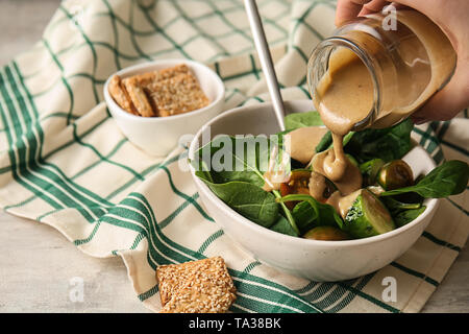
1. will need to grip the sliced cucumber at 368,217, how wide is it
1.2 inches
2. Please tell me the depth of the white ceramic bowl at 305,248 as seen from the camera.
21.7 inches
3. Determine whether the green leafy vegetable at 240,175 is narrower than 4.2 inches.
yes
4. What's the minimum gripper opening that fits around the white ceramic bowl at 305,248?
5.9 inches
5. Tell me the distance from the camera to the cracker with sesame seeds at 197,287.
22.9 inches
